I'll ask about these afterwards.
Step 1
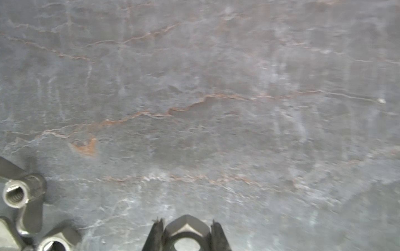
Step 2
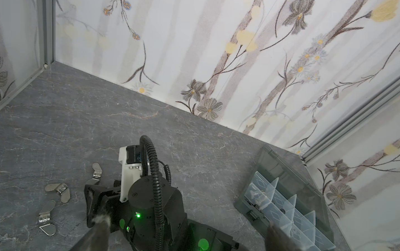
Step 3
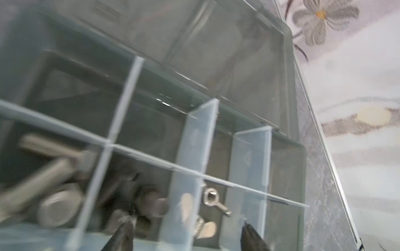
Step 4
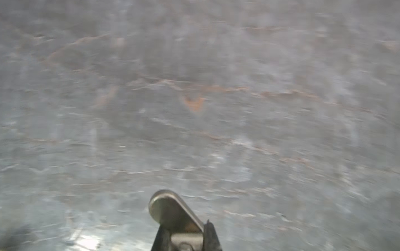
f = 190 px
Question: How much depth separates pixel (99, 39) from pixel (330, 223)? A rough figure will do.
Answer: Roughly 5 cm.

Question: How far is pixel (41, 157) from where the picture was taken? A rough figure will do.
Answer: It's 14 cm away.

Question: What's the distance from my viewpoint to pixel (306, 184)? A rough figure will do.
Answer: I'd say 19 cm.

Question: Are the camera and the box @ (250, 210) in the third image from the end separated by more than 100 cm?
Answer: no

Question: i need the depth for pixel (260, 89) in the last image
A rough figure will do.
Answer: Close to 18 cm.

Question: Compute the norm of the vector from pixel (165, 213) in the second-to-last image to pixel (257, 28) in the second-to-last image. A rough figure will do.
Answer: Close to 29 cm.

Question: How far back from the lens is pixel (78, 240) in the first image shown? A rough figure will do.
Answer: It's 13 cm away.

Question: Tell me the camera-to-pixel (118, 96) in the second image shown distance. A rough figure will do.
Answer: The depth is 62 cm.

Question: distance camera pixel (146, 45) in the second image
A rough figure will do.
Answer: Around 61 cm.

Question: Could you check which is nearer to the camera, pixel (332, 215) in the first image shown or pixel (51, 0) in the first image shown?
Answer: Pixel (51, 0) in the first image shown, by the look of it.

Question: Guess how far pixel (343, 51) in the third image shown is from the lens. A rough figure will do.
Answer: Pixel (343, 51) in the third image shown sits about 37 cm away.

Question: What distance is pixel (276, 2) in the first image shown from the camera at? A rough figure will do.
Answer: Around 16 cm.

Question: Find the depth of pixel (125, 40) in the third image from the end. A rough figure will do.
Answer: Somewhere near 59 cm.

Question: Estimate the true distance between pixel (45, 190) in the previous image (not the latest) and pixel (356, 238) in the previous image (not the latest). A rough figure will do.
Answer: Around 53 cm.

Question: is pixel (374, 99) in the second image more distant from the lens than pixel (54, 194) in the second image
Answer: yes

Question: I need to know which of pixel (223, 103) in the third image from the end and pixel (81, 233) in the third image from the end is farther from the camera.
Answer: Pixel (223, 103) in the third image from the end, by depth.

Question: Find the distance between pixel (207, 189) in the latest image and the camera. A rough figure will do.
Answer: The camera is 17 cm from pixel (207, 189) in the latest image.

